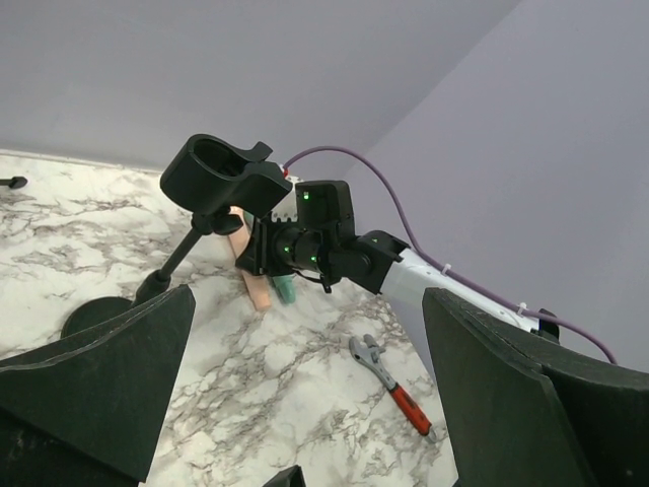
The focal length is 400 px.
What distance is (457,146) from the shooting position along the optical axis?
87.9 centimetres

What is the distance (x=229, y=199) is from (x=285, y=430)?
0.404m

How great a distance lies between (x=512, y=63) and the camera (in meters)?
0.803

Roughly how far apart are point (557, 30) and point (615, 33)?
0.313ft

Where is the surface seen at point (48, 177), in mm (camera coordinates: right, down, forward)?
(-391, -100, 551)

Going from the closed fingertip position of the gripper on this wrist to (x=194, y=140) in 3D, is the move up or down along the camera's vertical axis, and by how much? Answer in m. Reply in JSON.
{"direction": "up", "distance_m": 0.093}

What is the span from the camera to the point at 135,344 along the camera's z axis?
0.341ft

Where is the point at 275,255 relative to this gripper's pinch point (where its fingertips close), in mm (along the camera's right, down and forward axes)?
(-72, -9, 449)

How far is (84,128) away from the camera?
57.1 centimetres

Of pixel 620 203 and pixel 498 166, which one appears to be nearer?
pixel 620 203

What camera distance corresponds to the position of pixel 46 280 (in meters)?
0.471

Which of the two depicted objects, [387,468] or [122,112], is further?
[387,468]

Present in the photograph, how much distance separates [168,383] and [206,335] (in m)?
0.473

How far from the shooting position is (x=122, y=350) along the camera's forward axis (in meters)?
0.097

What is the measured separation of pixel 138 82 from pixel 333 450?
0.609 m

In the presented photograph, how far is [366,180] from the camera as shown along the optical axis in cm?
102.9

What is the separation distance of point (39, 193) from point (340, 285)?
21.90 inches

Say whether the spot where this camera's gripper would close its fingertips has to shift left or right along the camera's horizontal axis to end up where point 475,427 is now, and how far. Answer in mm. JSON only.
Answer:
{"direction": "right", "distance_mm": 44}

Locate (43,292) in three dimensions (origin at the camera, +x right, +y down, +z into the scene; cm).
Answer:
(-33.4, 5.2, 46.1)

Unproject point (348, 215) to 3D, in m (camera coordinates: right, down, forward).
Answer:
(0.028, -0.044, 0.533)

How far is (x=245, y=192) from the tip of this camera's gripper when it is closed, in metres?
0.177

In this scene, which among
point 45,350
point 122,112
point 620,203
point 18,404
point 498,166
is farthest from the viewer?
point 498,166

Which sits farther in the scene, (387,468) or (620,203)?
(620,203)

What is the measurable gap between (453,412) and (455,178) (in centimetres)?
83.1

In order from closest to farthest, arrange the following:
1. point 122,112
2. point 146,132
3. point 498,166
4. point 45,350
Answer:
point 45,350 < point 122,112 < point 146,132 < point 498,166

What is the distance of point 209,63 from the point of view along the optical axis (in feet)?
1.900

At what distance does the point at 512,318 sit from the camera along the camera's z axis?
17.47 inches
